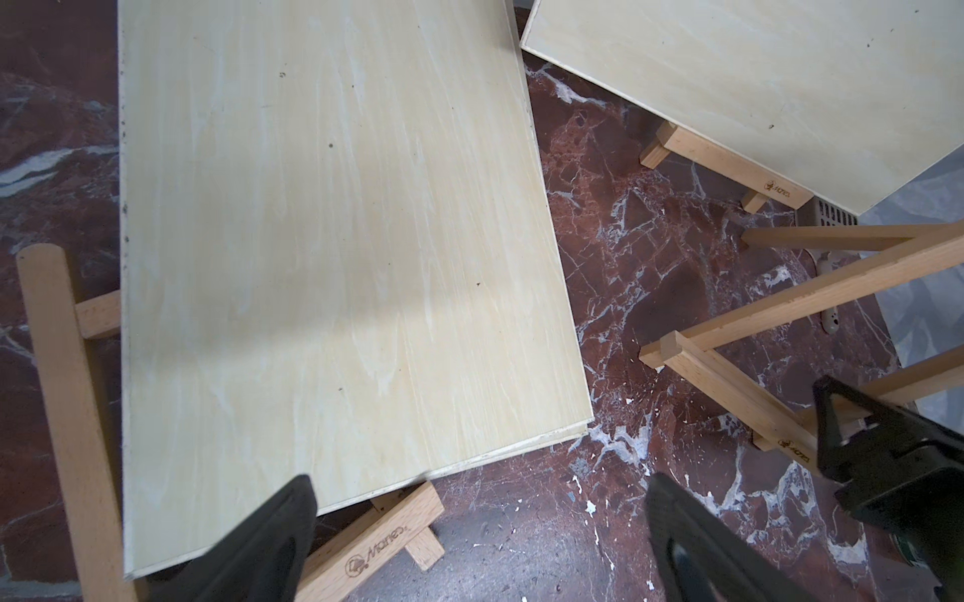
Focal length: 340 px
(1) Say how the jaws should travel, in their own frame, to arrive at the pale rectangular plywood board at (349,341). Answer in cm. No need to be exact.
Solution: Left by 9 cm, down by 4 cm and forward by 12 cm
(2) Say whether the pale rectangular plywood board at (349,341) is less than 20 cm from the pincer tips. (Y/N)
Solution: Y
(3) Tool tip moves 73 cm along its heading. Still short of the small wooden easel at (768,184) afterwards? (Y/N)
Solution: N
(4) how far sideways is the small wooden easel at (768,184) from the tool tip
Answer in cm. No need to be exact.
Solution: Right by 32 cm
